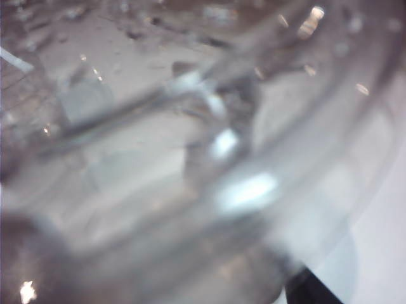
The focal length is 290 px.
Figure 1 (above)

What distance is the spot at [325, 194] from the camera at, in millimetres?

159

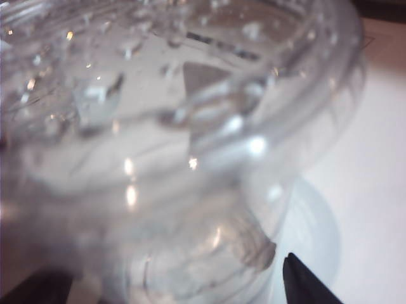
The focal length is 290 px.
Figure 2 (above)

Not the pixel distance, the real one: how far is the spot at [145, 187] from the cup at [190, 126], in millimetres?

68

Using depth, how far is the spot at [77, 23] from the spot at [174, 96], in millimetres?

203

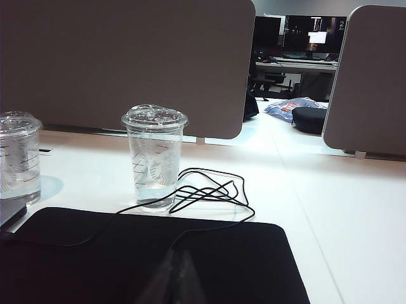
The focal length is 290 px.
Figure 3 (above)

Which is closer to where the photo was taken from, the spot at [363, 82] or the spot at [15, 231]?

spot at [15, 231]

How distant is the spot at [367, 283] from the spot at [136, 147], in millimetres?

337

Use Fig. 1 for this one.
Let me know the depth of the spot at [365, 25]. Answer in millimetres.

280

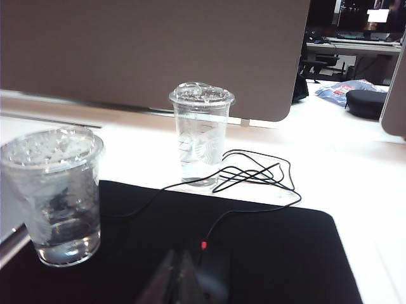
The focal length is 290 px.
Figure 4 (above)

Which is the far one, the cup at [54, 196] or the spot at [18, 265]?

spot at [18, 265]

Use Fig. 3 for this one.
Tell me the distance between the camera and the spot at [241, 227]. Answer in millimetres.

418

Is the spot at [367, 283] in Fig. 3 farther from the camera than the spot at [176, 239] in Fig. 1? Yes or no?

yes

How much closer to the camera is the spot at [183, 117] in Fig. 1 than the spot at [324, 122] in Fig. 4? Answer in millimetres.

546

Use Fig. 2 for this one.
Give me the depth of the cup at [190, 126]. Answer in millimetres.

240

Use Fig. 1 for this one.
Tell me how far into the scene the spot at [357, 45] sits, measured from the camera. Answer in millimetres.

261

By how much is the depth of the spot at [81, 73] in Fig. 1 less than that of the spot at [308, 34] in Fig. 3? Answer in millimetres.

3147

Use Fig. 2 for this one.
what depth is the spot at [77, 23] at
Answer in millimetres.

374

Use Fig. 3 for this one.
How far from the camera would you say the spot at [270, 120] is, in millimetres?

1010

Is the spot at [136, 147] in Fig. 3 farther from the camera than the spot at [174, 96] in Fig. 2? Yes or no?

yes

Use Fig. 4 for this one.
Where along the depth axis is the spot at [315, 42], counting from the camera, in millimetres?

3129

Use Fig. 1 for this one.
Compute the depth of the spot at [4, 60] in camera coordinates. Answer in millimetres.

294

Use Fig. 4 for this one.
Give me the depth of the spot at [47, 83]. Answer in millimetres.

794

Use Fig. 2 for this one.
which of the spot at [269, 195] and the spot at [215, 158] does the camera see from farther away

spot at [215, 158]

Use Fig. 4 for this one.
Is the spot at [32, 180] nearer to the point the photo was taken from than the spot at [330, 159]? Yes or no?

yes

